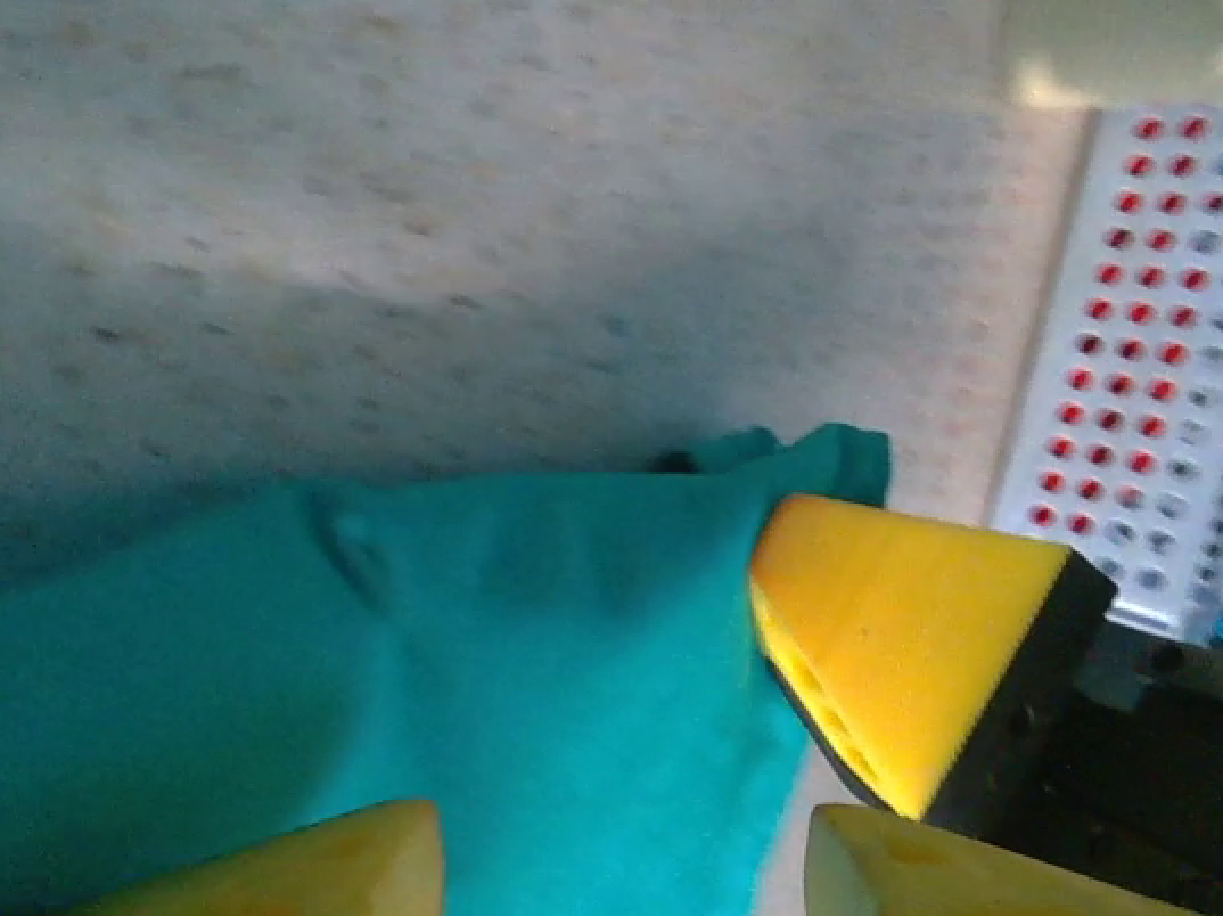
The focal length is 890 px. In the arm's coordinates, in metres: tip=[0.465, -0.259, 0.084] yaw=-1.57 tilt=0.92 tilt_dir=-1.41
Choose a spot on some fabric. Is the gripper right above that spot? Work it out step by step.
Fabric: pixel (522, 652)
Where the gripper would land: (405, 733)
Error right in the image ≈ 0.020 m
Error up in the image ≈ 0.004 m
Image right, in the arm's axes = (cos(yaw), sin(yaw)) = (cos(-1.57), sin(-1.57)) = (0.001, -1.000)
Image up, in the arm's axes = (-sin(yaw), cos(yaw)) = (1.000, 0.001)
Move = error right × image right + error up × image up = 0.020 × (0.001, -1.000) + 0.004 × (1.000, 0.001) = (0.004, -0.020) m
Goal = tip + move = (0.465, -0.259) + (0.004, -0.020) = (0.469, -0.279) m
Length of the move = √(0.004² + (-0.020)²) = 0.02040 m
Lined up (within 0.02 m)? 0.02040 ≥ 0.02, so no
